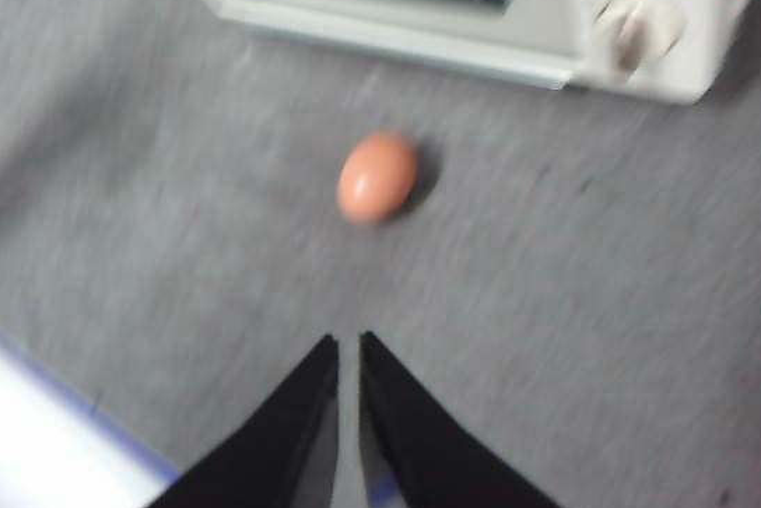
the egg fingertip range	253 mm
